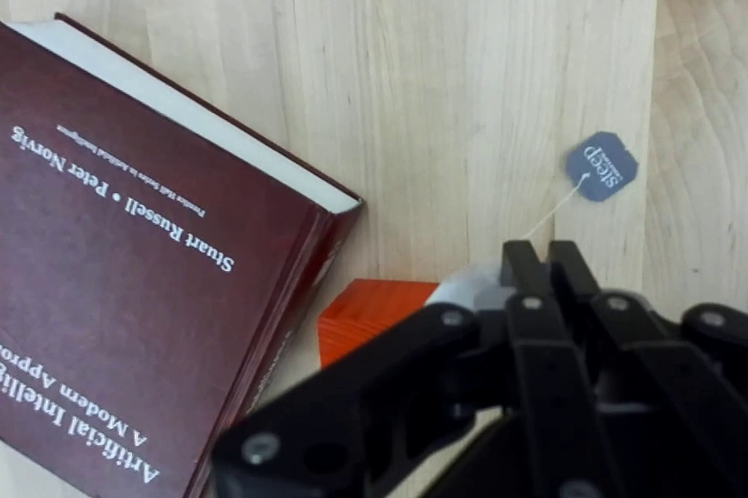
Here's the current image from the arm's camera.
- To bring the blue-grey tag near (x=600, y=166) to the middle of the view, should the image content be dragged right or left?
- left
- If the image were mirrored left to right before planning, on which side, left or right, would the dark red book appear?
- right
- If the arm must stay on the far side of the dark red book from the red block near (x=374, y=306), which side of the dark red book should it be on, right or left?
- left
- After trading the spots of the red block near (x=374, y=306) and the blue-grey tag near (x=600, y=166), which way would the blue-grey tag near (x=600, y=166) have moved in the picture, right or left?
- left
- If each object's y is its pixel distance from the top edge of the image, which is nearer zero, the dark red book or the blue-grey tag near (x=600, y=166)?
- the blue-grey tag
